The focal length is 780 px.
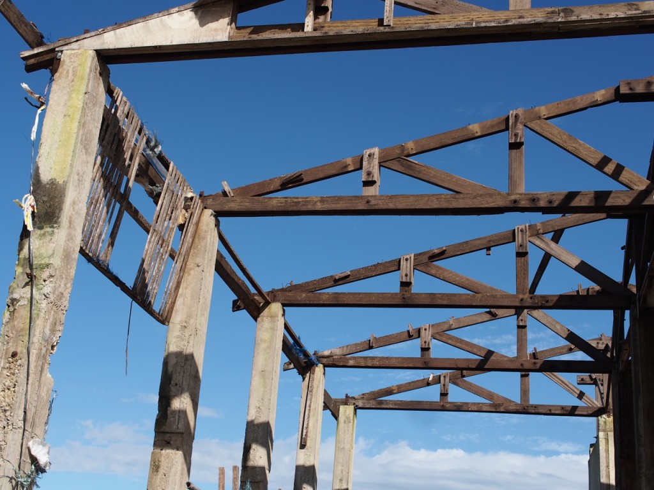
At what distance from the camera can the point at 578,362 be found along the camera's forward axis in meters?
16.5

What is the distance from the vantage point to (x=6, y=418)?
23.3 ft

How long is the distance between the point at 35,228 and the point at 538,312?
11310 millimetres

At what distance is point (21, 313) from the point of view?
24.8 ft

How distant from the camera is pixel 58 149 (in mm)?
8273

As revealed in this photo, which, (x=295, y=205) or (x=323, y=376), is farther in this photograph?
(x=323, y=376)

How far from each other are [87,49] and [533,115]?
19.8ft

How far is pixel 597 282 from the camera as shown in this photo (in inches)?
545

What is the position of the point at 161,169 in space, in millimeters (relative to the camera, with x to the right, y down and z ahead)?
(-2316, -1058, 10914)

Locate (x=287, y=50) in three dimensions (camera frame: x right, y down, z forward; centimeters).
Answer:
(-47, -228, 916)

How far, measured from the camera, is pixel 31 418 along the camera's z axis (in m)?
7.28

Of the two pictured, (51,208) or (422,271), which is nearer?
(51,208)

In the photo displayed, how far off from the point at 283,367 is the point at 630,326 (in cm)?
807

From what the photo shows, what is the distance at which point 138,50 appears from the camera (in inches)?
360

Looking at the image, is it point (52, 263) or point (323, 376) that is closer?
point (52, 263)

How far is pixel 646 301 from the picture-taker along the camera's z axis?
1272 cm

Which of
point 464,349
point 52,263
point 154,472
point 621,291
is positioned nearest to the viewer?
point 52,263

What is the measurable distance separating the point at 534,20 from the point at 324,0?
239cm

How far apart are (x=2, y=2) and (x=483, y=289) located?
9.52 m

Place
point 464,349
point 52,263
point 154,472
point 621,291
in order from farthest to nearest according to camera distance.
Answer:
point 464,349
point 621,291
point 154,472
point 52,263

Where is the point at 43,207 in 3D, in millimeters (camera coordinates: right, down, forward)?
(-2898, -389, 7988)

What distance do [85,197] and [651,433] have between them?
386 inches

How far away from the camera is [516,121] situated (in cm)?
1093
